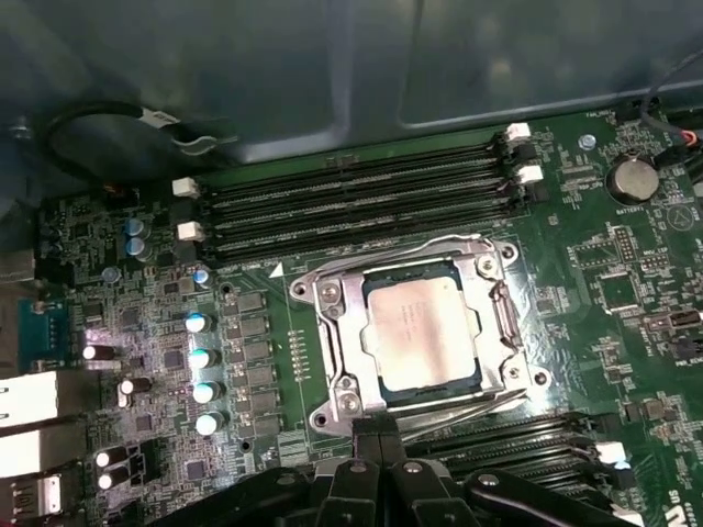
* **farther target (point <142, 416>, point <34, 133>):** point <142, 416>
* **camera range to point <304, 48>:** 14.3 cm
* **range delta point <578, 480> minus point <388, 49>:** 2.2 cm
* **viewer distance to point <345, 85>:** 16.4 cm
